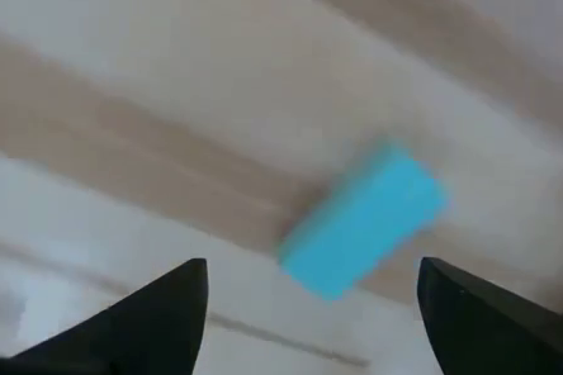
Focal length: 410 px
the light blue bar sideways distance from gripper: 0.7 inches right.
the light blue bar along-axis offset from the fingertips: 1.2 inches.
